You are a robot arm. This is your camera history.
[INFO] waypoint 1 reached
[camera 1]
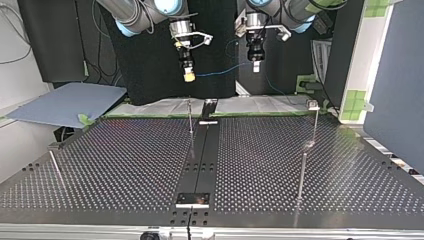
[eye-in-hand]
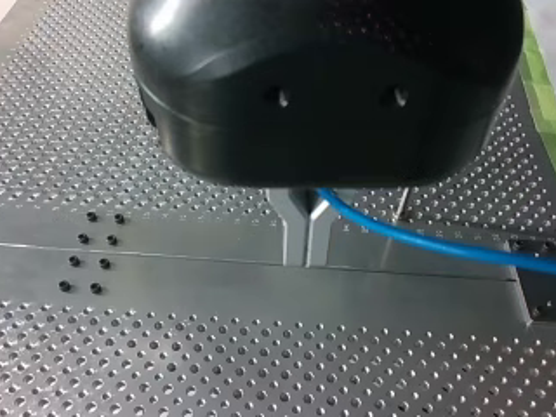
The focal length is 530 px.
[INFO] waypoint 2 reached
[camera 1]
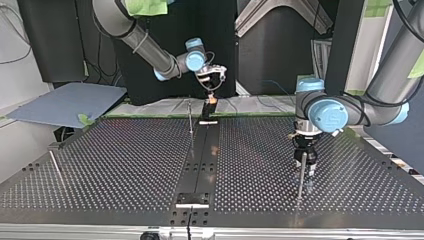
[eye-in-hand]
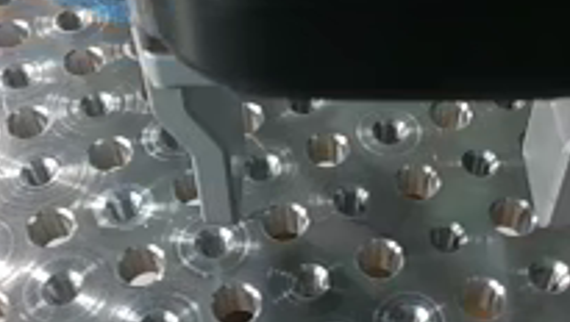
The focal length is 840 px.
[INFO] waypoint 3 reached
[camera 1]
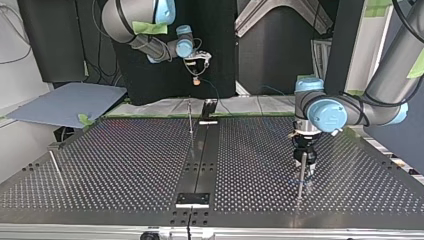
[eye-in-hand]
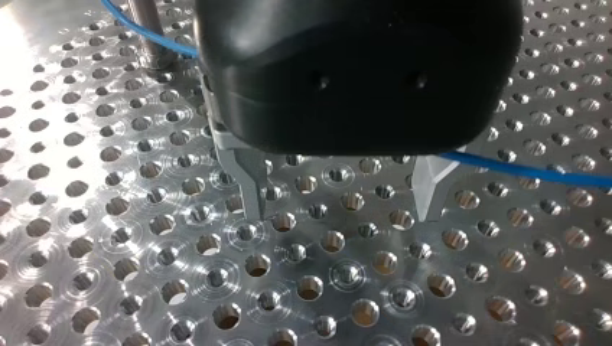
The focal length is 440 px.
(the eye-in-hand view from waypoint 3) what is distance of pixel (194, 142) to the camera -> 19.0 cm
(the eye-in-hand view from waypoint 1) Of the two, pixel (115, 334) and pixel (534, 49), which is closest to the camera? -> Pixel (115, 334)
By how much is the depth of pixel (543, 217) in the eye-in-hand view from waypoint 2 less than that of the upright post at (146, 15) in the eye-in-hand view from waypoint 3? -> 3.9 cm
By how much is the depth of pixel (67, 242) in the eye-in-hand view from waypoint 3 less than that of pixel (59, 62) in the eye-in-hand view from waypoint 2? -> 3.5 cm
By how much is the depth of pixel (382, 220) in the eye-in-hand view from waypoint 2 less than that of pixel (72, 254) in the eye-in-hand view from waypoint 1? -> 37.1 cm
